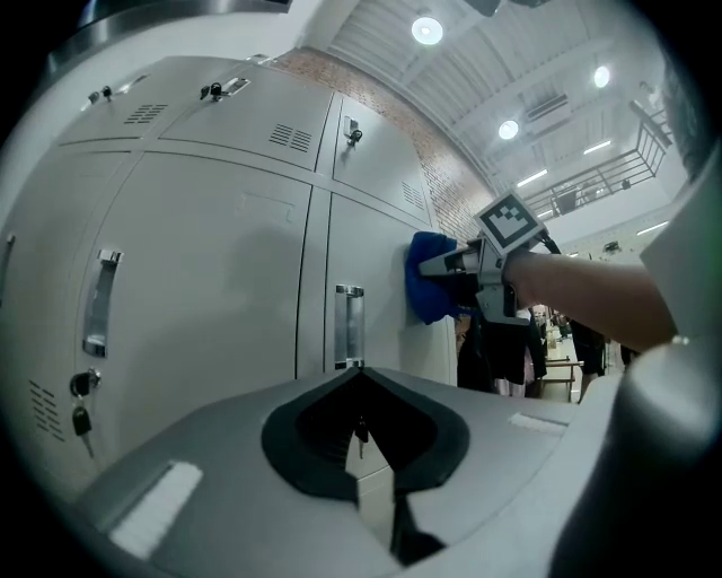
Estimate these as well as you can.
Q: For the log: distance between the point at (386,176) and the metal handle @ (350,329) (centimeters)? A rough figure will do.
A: Looks like 33 cm.
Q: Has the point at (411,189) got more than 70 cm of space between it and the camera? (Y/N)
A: N
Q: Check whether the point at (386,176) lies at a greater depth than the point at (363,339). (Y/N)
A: Y
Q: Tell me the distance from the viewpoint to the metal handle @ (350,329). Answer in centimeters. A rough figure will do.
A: I'd say 21 cm.
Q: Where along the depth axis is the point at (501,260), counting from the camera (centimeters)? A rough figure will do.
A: It's about 16 cm away.
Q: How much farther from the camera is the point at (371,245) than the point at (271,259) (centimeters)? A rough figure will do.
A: My estimate is 9 cm.
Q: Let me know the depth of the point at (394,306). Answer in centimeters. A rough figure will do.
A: 26 cm, roughly.
